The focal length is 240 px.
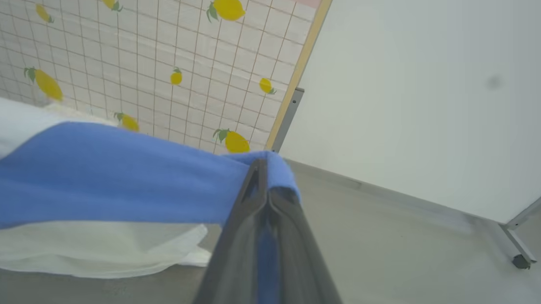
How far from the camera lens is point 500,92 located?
2.483 feet

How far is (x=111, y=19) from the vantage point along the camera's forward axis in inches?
21.56

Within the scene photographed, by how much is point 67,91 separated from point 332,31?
2.605 ft

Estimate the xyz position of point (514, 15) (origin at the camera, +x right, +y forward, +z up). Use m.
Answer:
(0.650, 0.628, 0.363)

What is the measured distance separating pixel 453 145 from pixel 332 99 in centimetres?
47.6

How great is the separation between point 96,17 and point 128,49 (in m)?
0.10

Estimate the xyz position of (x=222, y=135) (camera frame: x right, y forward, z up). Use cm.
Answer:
(-14.2, 72.3, 4.9)

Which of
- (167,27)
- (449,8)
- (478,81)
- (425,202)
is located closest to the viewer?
(167,27)

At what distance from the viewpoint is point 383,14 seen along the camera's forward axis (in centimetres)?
65.4

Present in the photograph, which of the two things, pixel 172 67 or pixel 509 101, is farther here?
pixel 509 101

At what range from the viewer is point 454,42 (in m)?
0.68

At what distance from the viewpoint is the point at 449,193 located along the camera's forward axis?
101.8 cm

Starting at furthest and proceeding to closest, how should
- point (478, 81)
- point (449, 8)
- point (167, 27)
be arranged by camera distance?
point (478, 81)
point (449, 8)
point (167, 27)

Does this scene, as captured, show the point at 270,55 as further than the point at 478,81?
No

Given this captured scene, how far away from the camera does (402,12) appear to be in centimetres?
64.8

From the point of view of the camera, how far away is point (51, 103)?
70.5 cm

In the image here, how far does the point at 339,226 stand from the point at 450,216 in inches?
24.80

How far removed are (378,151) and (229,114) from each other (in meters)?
0.58

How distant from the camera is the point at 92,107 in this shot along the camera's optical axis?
27.74 inches

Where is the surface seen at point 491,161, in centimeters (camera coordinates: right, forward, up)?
(81.3, 91.0, -3.5)

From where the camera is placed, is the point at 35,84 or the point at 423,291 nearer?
the point at 35,84

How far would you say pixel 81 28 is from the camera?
563mm

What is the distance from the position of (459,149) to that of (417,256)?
1.358 ft
